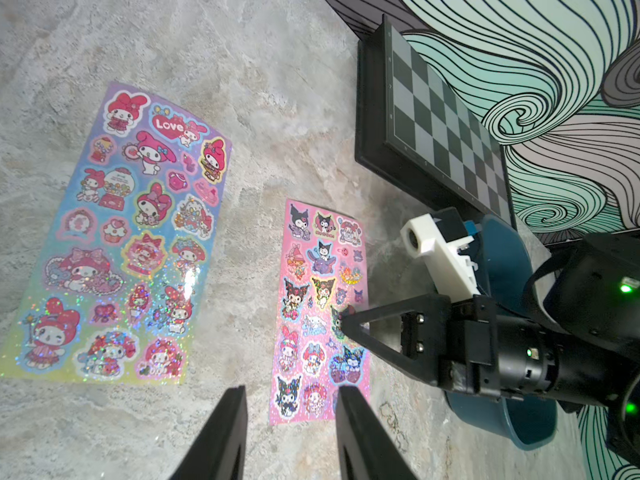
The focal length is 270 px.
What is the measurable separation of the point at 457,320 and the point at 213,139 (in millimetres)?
242

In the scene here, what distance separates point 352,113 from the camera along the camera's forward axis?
340 mm

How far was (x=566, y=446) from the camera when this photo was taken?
573 millimetres

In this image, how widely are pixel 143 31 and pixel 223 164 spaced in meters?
0.11

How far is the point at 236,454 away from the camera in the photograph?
0.253 ft

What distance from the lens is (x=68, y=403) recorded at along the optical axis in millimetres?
125

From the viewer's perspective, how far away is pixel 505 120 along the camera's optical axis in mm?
529

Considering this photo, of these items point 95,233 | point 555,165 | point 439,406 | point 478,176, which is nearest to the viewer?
point 95,233

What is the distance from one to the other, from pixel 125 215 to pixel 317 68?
0.856 ft

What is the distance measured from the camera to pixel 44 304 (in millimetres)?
126

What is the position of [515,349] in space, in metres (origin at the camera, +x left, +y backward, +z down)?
(-0.148, -0.222, 0.078)

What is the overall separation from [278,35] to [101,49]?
0.17m

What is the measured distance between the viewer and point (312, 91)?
0.30 meters

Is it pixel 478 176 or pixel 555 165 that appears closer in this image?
pixel 478 176

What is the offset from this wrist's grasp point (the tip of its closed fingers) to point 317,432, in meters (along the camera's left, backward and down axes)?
(-0.007, -0.121, 0.092)

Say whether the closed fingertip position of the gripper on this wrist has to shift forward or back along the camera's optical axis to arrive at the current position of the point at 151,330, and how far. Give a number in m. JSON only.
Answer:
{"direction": "forward", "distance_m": 0.060}

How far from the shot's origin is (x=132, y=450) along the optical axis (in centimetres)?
13.8

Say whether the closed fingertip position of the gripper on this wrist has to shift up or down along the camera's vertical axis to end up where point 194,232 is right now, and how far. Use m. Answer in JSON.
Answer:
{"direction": "up", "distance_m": 0.057}

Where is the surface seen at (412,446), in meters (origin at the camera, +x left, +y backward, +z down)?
(-0.092, -0.282, 0.197)

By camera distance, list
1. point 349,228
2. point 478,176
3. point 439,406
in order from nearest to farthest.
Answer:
point 349,228 → point 439,406 → point 478,176

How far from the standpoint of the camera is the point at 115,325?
0.469ft

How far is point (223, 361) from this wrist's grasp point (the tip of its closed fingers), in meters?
0.11

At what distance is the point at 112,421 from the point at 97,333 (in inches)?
1.80

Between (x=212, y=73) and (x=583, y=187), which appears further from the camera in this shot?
(x=583, y=187)

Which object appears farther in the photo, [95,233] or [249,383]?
[249,383]

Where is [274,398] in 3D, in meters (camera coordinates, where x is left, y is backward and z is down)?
(0.035, -0.197, 0.111)

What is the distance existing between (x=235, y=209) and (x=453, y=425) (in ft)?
1.14
